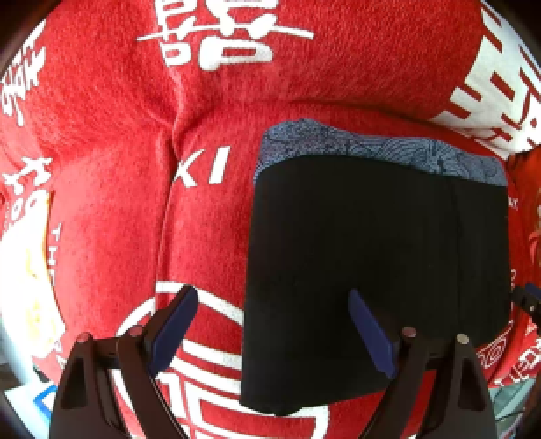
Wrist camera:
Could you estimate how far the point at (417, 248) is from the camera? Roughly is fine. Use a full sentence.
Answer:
From the viewpoint of this photo, the point at (417, 248) is 119 millimeters away.
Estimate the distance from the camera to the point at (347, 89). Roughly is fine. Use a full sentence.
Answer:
The camera sees the point at (347, 89) at a depth of 172 millimeters.
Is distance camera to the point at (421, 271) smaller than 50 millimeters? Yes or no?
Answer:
no
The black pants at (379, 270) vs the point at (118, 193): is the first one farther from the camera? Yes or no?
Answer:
no
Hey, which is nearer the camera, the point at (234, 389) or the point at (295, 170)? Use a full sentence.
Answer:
Between the point at (295, 170) and the point at (234, 389), the nearer to the camera turns out to be the point at (295, 170).
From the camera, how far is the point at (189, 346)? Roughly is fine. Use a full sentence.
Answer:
In this image, the depth of the point at (189, 346) is roughly 181 millimeters.
